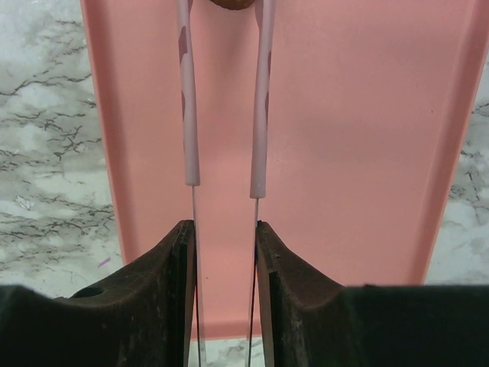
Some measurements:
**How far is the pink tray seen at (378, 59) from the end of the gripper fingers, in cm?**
Looks like 13.7 centimetres.

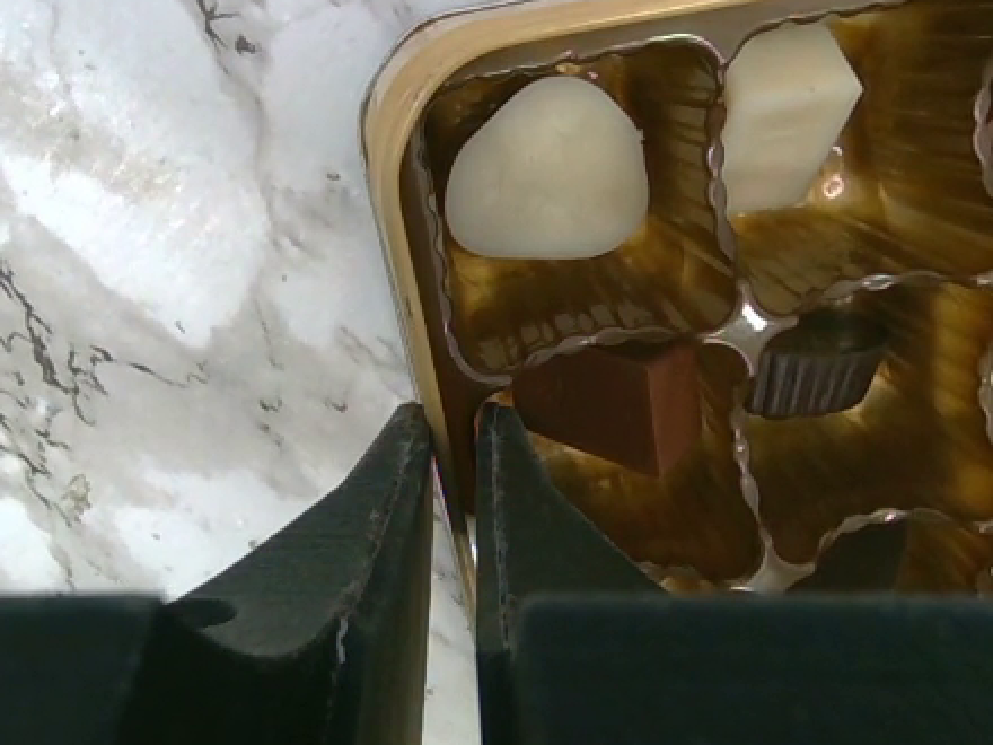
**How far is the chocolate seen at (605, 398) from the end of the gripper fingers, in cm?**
Looks like 3.1 centimetres.

